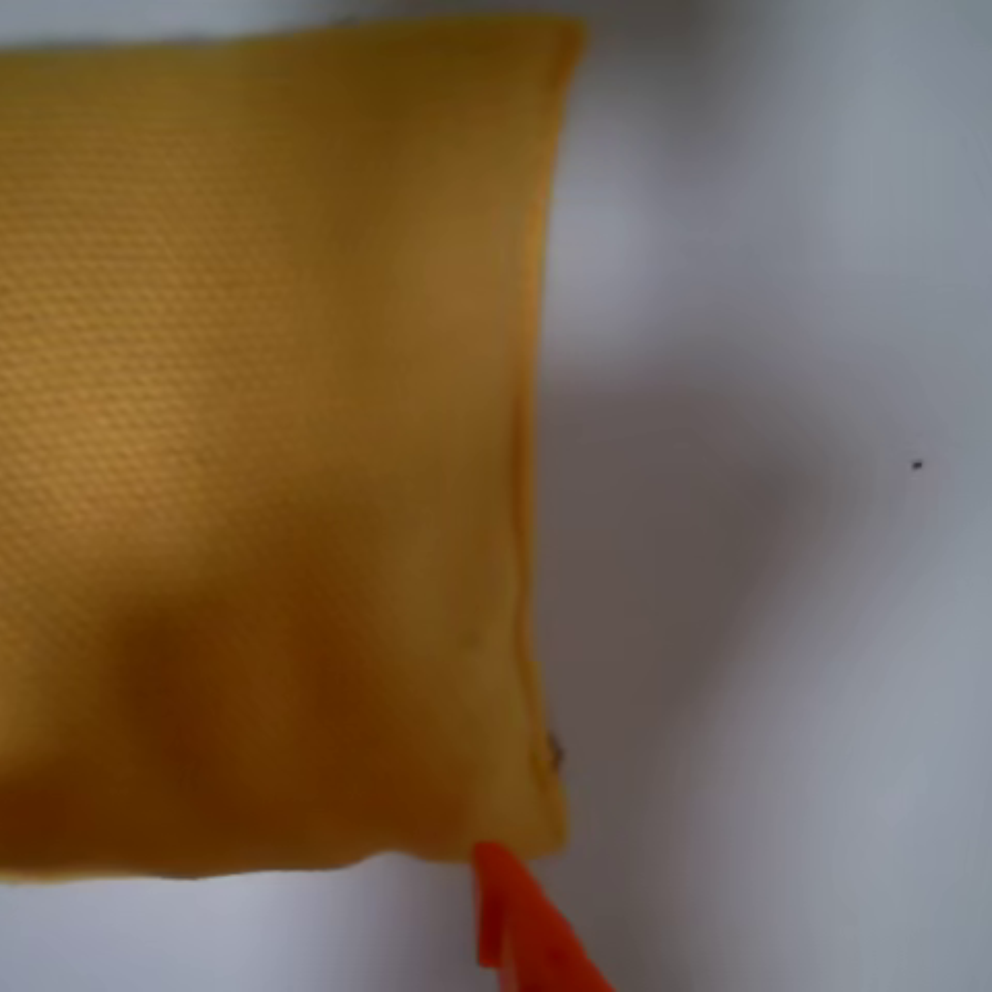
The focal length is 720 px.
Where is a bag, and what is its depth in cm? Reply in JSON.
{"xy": [160, 435], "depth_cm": 7.6}
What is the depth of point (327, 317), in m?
0.078
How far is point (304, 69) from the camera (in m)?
0.077
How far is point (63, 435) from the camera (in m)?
0.073
